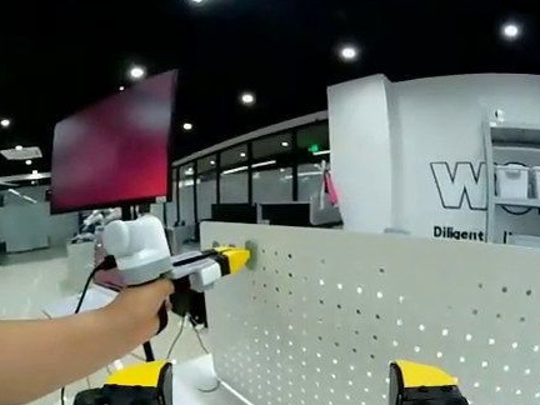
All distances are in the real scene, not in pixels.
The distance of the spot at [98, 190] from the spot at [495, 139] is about 8.6 feet.
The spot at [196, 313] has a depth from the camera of 8.0 feet.
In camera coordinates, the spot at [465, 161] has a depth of 6.6 feet.
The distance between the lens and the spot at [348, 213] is 8.8 feet.
